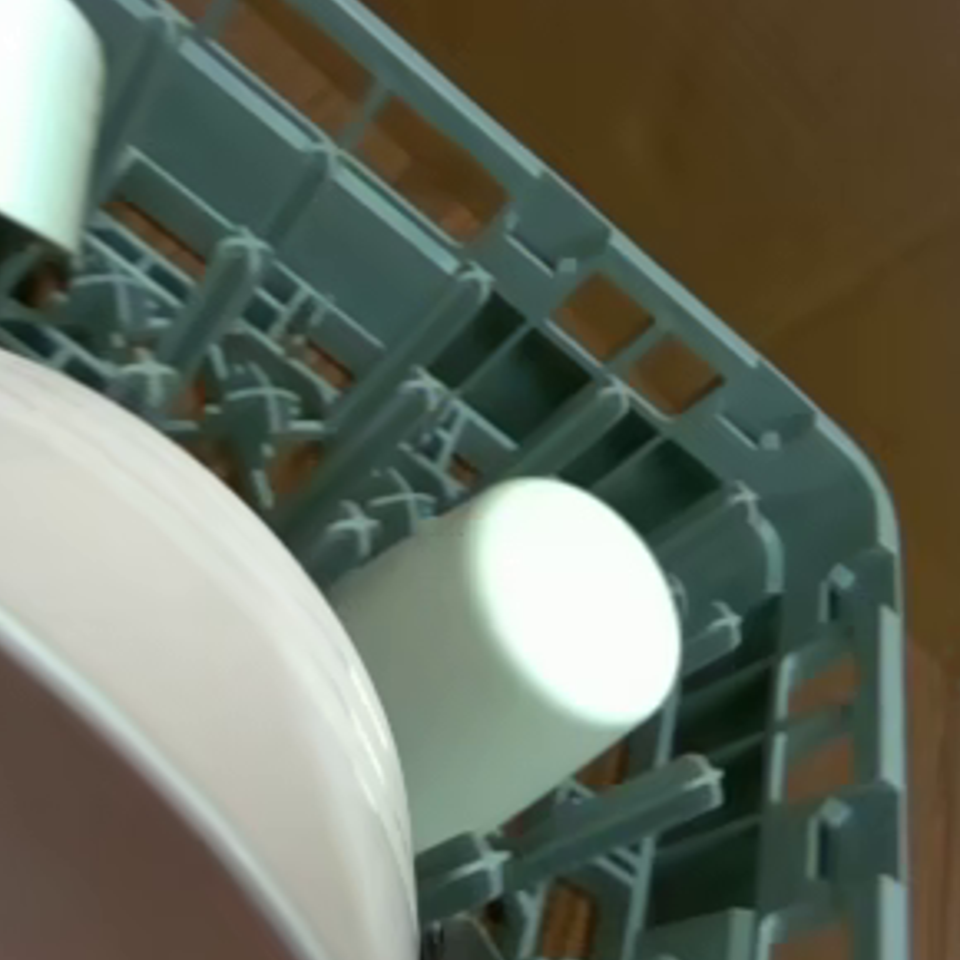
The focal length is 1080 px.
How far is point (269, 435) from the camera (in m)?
0.313
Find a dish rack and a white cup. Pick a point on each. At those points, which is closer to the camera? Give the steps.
Dish rack: pixel (355, 299), depth ≈ 35.2 cm
White cup: pixel (508, 617), depth ≈ 21.1 cm
Compare the depths: 21.1 < 35.2
Answer: white cup
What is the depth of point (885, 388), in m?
0.471
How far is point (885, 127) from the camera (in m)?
0.409
